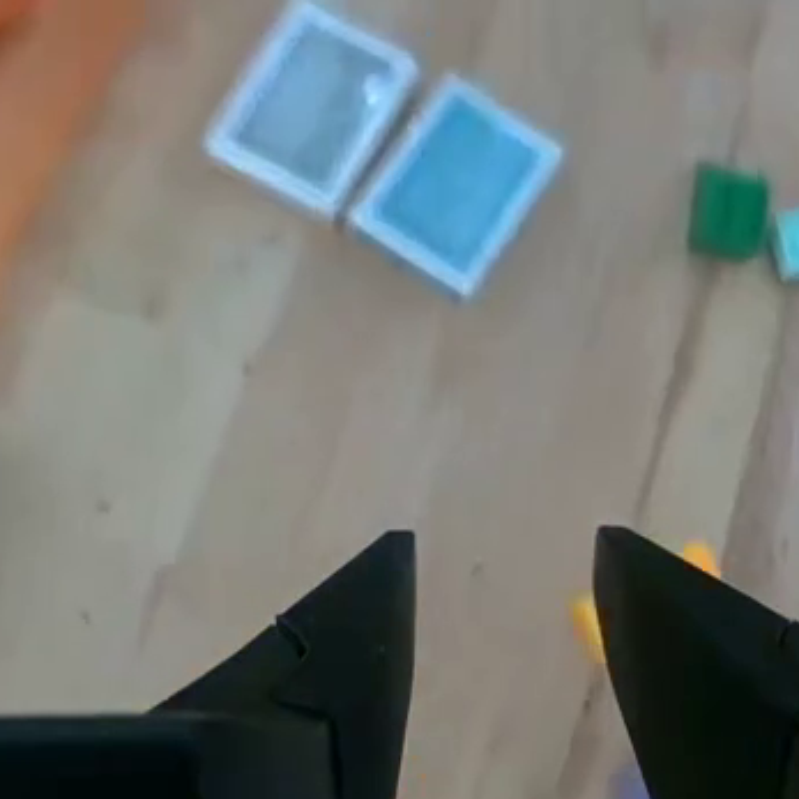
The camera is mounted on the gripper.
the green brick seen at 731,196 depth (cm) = 36.3
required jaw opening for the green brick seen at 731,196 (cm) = 3.6
